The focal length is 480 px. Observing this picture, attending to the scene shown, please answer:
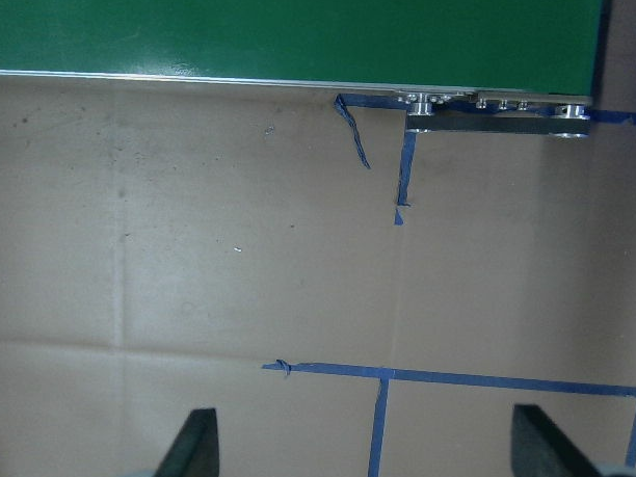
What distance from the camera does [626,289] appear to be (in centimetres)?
42.2

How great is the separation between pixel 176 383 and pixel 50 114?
265mm

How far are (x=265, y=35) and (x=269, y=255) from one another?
0.601 ft

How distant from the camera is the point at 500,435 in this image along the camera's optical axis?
451mm

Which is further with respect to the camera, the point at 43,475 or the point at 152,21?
the point at 43,475

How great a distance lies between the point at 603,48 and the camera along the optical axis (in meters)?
0.389

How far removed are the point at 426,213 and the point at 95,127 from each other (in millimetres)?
296

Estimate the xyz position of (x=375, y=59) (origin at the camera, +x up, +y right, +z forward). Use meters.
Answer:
(0.122, 0.040, 0.332)

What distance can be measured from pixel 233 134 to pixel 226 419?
0.267 m

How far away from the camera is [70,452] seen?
0.477 m

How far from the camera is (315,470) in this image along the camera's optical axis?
1.533ft

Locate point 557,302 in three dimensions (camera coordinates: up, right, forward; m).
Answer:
(-0.058, 0.214, 0.427)

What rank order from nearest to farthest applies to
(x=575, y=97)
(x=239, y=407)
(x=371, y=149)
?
(x=575, y=97)
(x=371, y=149)
(x=239, y=407)

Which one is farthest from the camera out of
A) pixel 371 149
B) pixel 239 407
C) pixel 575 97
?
pixel 239 407

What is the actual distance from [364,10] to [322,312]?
0.249 meters

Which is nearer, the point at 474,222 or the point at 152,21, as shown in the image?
the point at 152,21

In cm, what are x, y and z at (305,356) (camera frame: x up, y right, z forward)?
(-11.0, -1.2, 44.8)

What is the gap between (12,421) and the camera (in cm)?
47.4

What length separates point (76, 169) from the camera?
427 millimetres

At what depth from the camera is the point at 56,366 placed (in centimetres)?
46.1

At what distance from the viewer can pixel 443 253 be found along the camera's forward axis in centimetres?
42.5

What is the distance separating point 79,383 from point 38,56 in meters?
0.295

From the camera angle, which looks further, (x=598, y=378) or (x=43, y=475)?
(x=43, y=475)
